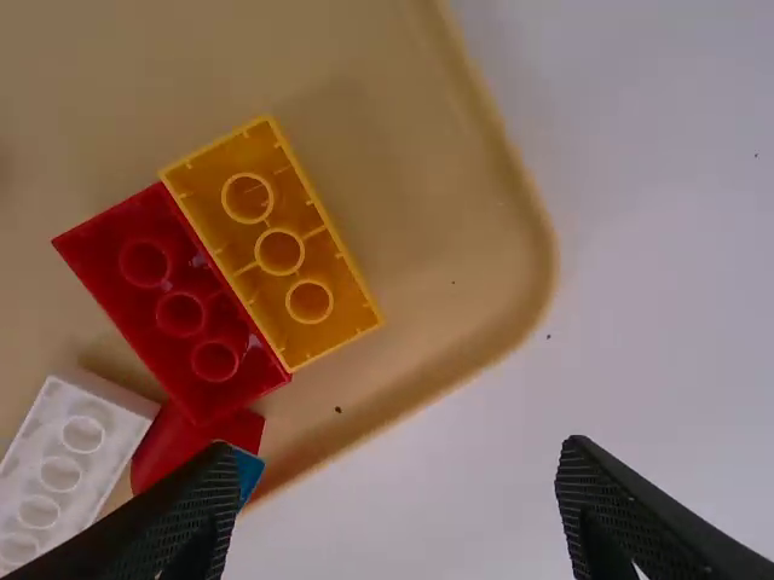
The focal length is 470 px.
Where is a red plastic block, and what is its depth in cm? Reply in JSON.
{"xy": [133, 254], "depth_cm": 12.6}
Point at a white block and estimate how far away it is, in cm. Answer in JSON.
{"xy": [85, 425], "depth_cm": 14.7}
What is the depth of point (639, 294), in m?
0.174
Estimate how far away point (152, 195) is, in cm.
12.6
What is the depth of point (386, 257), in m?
0.156
